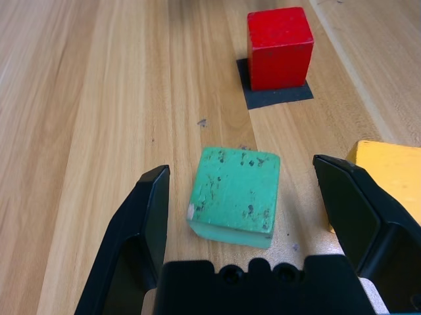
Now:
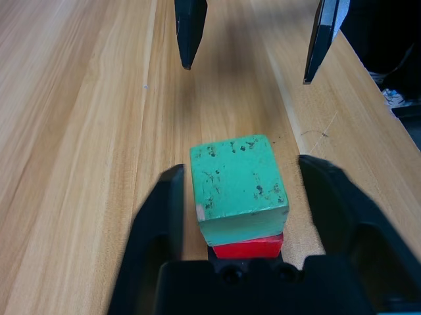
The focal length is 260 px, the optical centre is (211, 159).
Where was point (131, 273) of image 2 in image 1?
on the gripper
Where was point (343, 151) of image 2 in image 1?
[357, 12]
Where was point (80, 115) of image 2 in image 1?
[107, 10]
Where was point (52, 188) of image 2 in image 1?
[92, 63]
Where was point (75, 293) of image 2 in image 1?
[129, 128]
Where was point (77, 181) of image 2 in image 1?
[115, 56]
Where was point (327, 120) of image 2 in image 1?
out of view
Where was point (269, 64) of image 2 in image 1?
out of view
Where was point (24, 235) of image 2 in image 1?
[74, 97]
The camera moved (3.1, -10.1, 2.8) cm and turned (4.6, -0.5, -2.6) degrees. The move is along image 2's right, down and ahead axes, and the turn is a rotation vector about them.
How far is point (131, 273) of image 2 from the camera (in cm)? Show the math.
Match in image 1: it moves with the camera, so can't triangulate
Depth by eye ~ 6.8 cm
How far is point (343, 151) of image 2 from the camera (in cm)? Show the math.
Match in image 1: (357, 12)
Lens distortion: small
Corrected for the turn = (357, 12) rotated by (-4.6, 0.5, 2.6) degrees = (360, 44)
Parallax in y = 44 - 151 = -107 px
Pixels from centre = 44 - 159 = -115 px
Depth = (focal length * move down - pixels from centre * move ahead) / parallax = (260 * (-10.1) - (-115) * 2.8) / (-107) = (-2626 - (-322)) / (-107) = -2304 / (-107) = 21.5 cm
